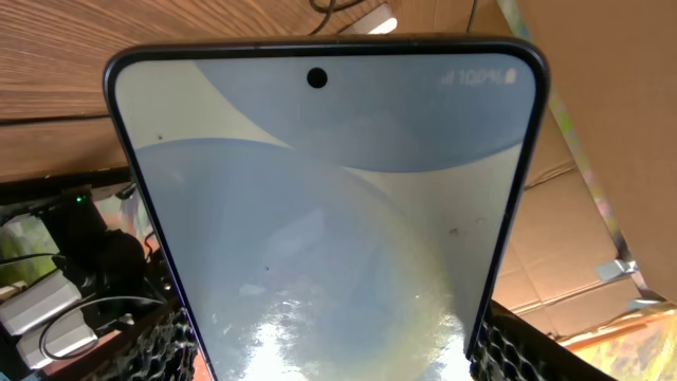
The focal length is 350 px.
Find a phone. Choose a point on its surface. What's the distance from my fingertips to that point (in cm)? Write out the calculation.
Where the fingertips would meet: at (335, 312), depth ~ 9.5 cm
Phone: at (330, 152), depth ~ 6.4 cm
Forward = object depth - fingertip depth = 6.4 - 9.5 = -3.1 cm
Right of the fingertips ~ -0.1 cm
Down from the fingertips ~ -4.1 cm
Straight-line distance = sqrt(forward**2 + right**2 + down**2) = sqrt((-3.1)**2 + (-0.1)**2 + (-4.1)**2) = 5.1 cm
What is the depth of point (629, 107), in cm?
54.0
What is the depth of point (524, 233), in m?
0.881
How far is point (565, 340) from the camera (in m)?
0.900
